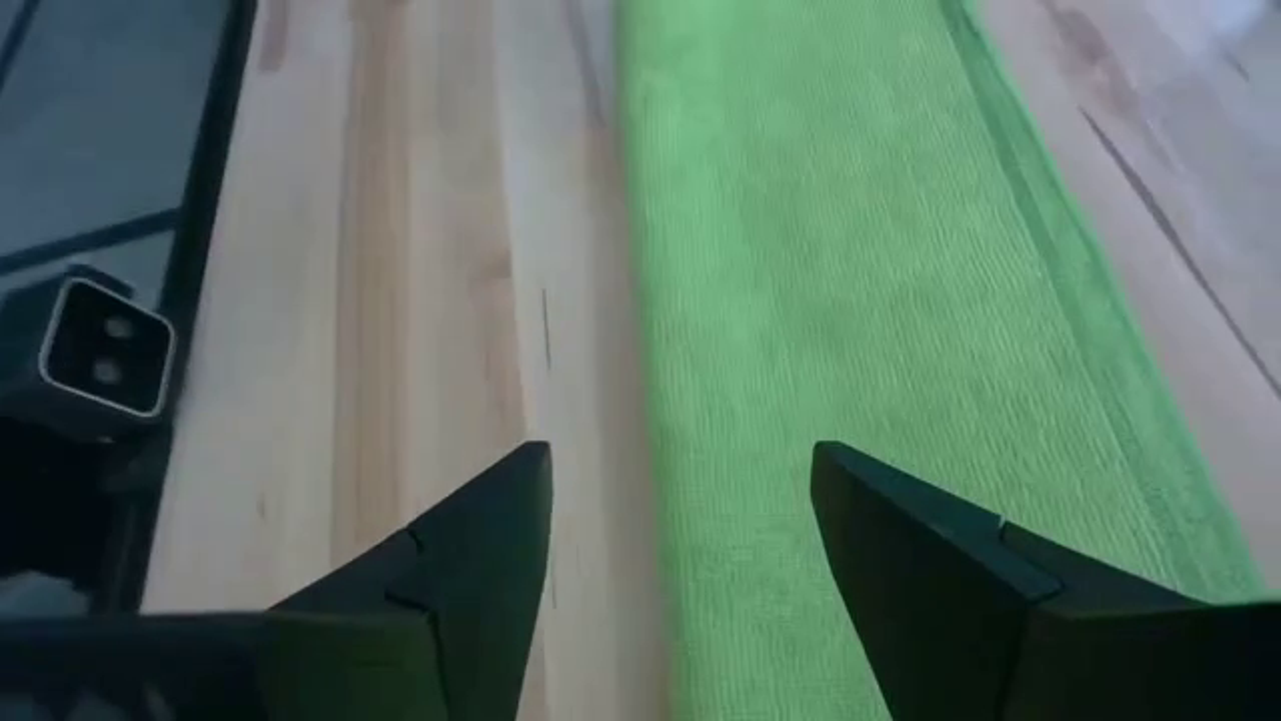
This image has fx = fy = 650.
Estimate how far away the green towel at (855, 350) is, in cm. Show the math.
Physical span: about 15.3 cm
Endpoints: (646, 369), (1133, 326)
Span in the image = sqrt((1133 - 646)^2 + (369 - 326)^2) = 489 px
Depth = focal length * physical span / span in the image = 650 * 15.3 / 489 = 20.3 cm
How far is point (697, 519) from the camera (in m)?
0.20
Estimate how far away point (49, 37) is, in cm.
40.9
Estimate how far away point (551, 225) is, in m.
0.26
